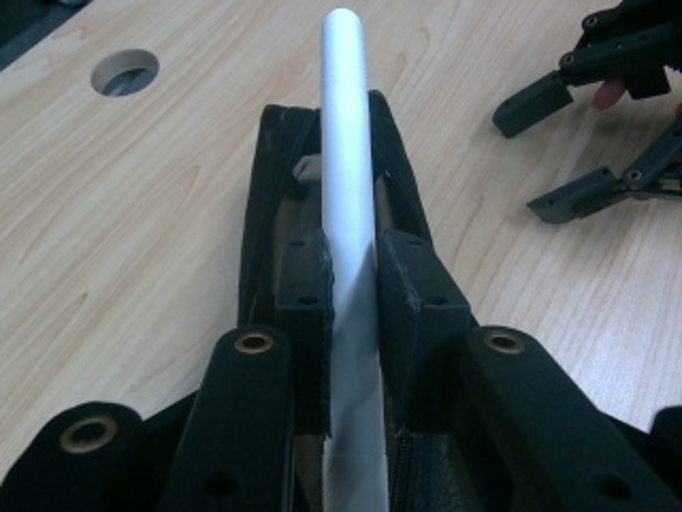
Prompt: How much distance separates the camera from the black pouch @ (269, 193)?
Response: The camera is 7.4 inches from the black pouch @ (269, 193).

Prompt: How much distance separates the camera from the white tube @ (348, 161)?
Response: The camera is 4.4 inches from the white tube @ (348, 161).

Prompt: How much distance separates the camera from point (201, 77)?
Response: The camera is 12.6 inches from point (201, 77).

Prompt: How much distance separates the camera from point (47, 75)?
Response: The camera is 12.7 inches from point (47, 75).

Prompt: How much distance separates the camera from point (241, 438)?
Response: The camera is 2.1 inches from point (241, 438).

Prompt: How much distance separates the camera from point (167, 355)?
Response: The camera is 8.8 inches from point (167, 355).

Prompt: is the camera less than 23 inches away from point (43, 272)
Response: Yep

